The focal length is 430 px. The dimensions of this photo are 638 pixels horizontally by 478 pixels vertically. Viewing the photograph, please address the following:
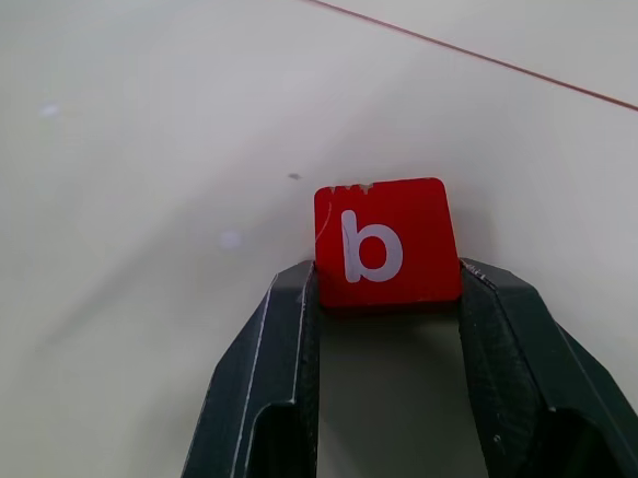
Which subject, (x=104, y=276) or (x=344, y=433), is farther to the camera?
(x=104, y=276)

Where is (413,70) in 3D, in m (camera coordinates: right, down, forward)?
(0.030, -0.054, 0.141)

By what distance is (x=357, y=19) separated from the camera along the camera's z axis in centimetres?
15.8

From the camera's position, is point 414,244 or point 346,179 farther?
point 346,179

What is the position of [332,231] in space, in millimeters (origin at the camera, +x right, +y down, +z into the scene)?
(3, -2, 101)

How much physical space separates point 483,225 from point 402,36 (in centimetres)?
7.8

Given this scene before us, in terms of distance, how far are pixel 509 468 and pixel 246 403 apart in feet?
0.137

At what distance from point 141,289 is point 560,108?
5.03 inches

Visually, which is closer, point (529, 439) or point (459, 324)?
point (529, 439)

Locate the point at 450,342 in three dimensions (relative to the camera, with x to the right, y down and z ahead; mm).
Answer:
(29, 23, 97)

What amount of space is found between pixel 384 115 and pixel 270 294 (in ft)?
0.255

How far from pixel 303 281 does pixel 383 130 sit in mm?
65

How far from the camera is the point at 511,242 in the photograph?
10.6cm

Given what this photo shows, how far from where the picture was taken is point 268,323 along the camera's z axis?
7.1cm

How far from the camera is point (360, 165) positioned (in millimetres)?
123

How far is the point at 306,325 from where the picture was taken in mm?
71

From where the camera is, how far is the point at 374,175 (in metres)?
0.121

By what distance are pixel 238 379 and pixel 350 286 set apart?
3.8 cm

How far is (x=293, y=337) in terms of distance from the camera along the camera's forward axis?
0.222 ft

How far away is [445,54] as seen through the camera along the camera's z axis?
14.2 centimetres

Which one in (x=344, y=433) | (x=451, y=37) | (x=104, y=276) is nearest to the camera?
(x=344, y=433)

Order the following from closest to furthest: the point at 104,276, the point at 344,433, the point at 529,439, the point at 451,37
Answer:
1. the point at 529,439
2. the point at 344,433
3. the point at 104,276
4. the point at 451,37

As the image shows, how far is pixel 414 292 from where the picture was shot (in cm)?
9.2
